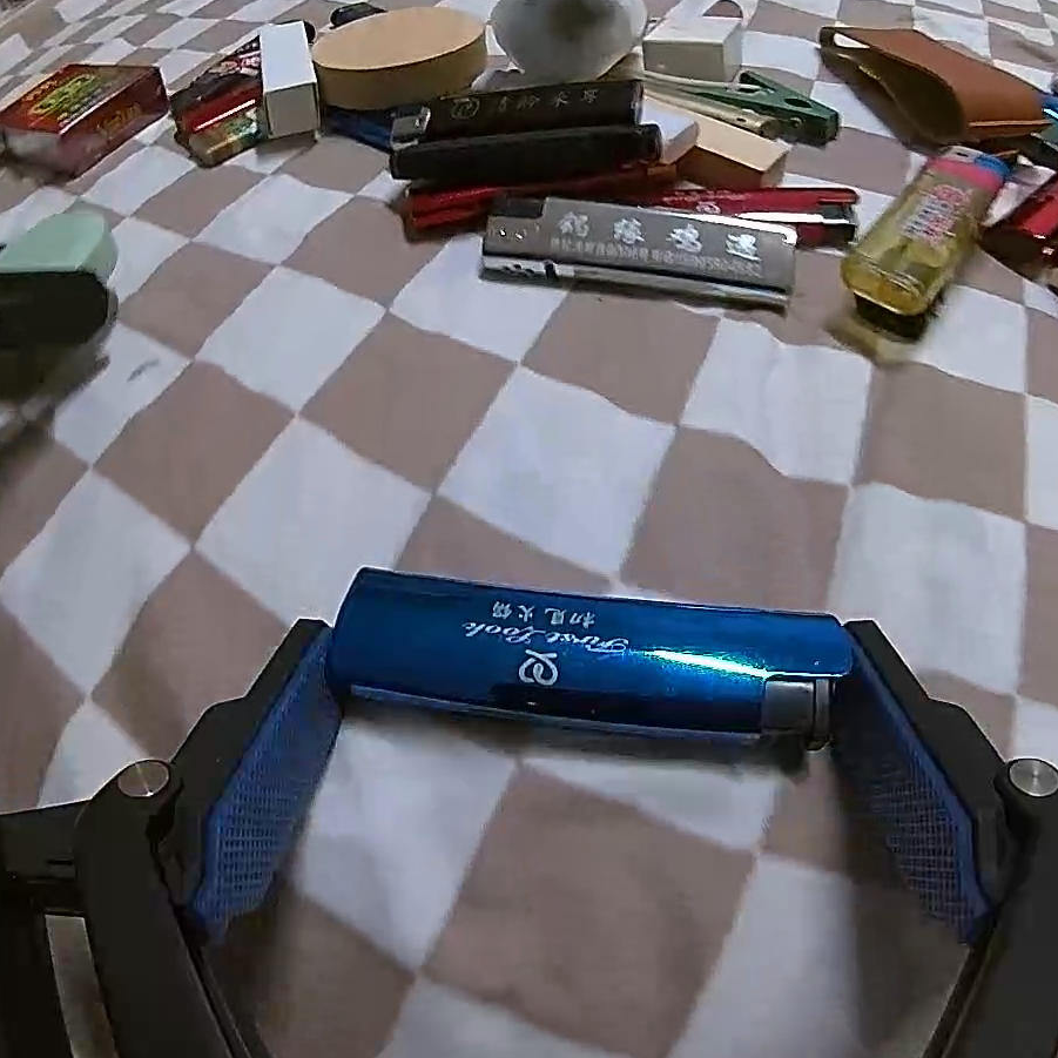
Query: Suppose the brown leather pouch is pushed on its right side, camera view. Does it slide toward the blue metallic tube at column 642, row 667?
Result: yes
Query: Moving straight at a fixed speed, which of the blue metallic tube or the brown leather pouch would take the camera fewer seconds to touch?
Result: the blue metallic tube
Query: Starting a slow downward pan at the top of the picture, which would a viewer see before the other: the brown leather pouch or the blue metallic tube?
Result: the brown leather pouch
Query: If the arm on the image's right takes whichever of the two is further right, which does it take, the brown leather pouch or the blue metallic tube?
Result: the brown leather pouch
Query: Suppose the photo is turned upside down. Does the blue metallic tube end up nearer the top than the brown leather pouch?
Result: yes
